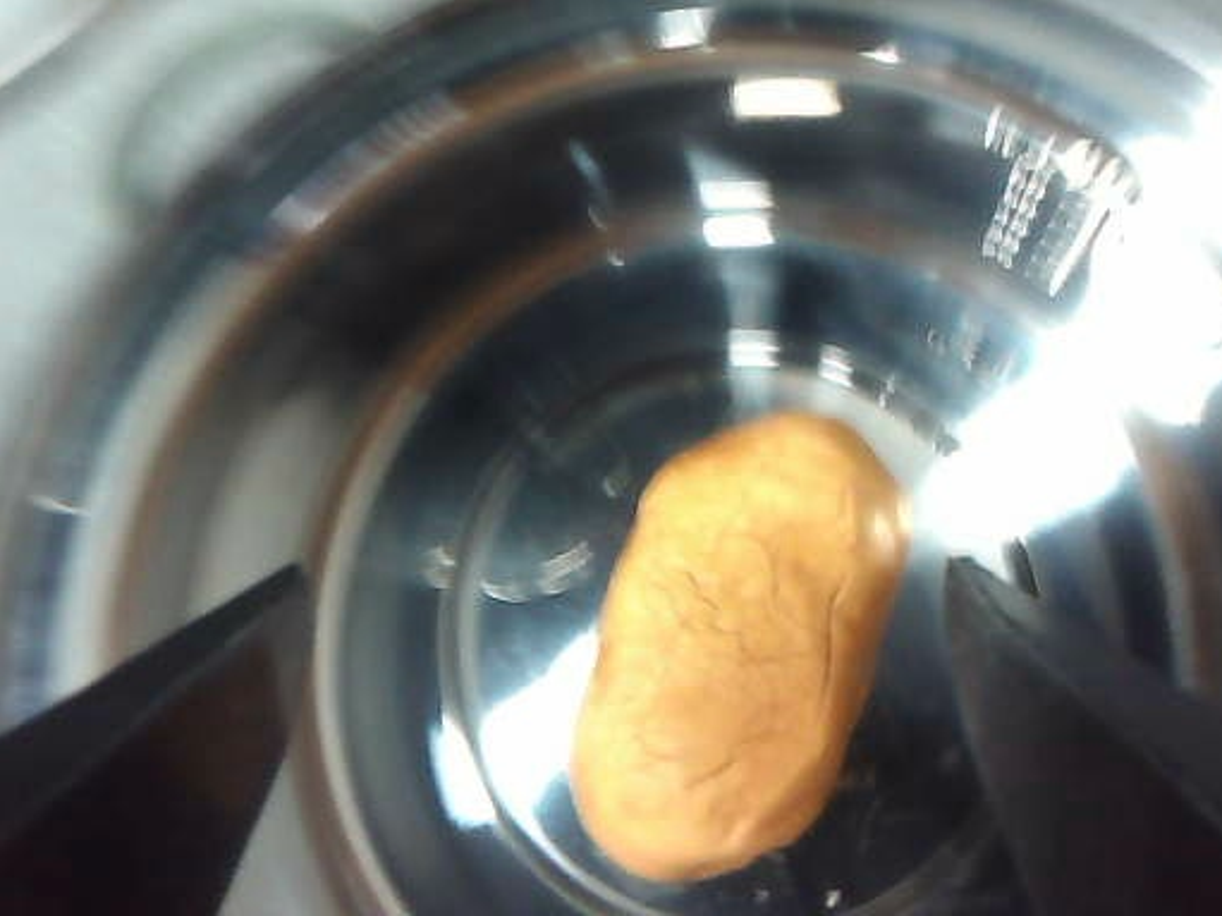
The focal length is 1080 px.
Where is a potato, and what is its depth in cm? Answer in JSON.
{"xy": [737, 642], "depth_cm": 18.6}
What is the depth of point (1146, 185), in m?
0.177
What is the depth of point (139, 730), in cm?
8.7
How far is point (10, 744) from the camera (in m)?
0.084
